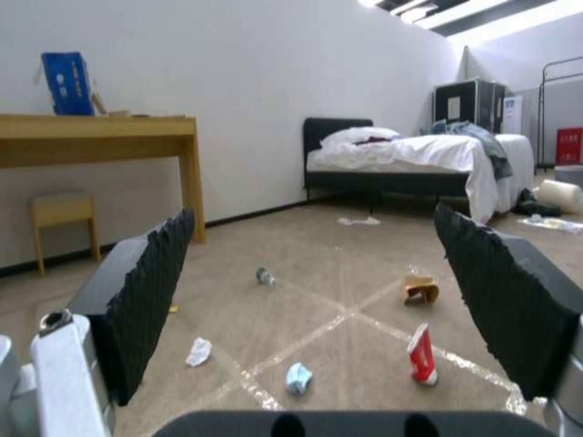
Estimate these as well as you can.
**What's the distance between the surface at (x=48, y=295) and the surface at (x=250, y=338)?**
I get 1.34 m.

**I'm trying to figure out how much farther back the surface at (x=130, y=202) is than the surface at (x=250, y=338). Any idea?**
Depth difference is 1.37 m.

**What's the camera's distance to the surface at (x=345, y=79)?**
I'd estimate 4.14 m.

**Let me know the depth of the surface at (x=48, y=295).**
Depth: 1.68 m.

**How do the surface at (x=329, y=33) and the surface at (x=163, y=57) compare, which is closer to the camera?**
The closer one is the surface at (x=163, y=57).

**Camera-to-surface at (x=254, y=77) range?**
Approximately 3.22 m.

**Compute the norm of the vector from the surface at (x=163, y=57) to the surface at (x=130, y=202).**
Roughly 1.00 m.

